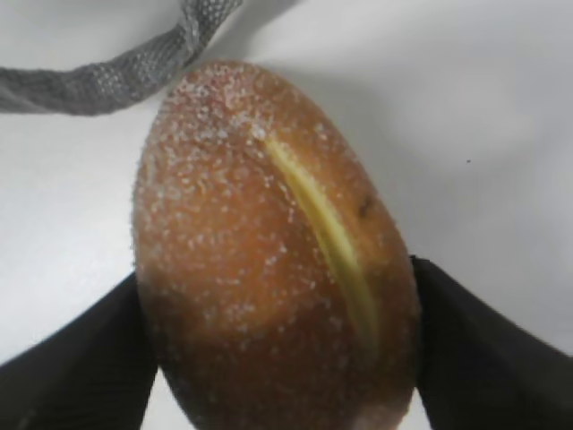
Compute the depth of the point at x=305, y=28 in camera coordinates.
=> Looks like 14.8 cm.
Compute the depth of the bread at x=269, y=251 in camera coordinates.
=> Looks like 8.5 cm.
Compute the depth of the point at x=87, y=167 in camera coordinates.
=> Looks like 15.5 cm.
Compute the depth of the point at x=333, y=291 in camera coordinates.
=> Looks like 8.5 cm.
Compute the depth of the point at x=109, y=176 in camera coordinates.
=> Looks like 15.5 cm.
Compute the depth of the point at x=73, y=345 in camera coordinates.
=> Looks like 7.9 cm.
